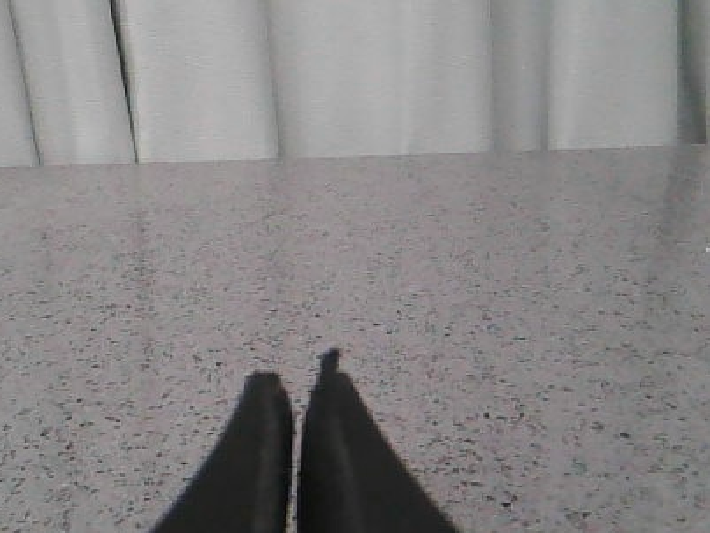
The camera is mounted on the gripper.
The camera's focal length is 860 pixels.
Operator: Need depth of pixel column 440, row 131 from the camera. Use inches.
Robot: Approximately 24 in
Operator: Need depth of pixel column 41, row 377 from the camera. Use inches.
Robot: Approximately 14 in
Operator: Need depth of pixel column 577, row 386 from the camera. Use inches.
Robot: Approximately 13 in
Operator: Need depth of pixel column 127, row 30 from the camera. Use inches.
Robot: Approximately 23 in
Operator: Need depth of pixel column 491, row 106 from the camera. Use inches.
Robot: Approximately 25 in
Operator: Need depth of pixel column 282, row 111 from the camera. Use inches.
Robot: Approximately 25 in
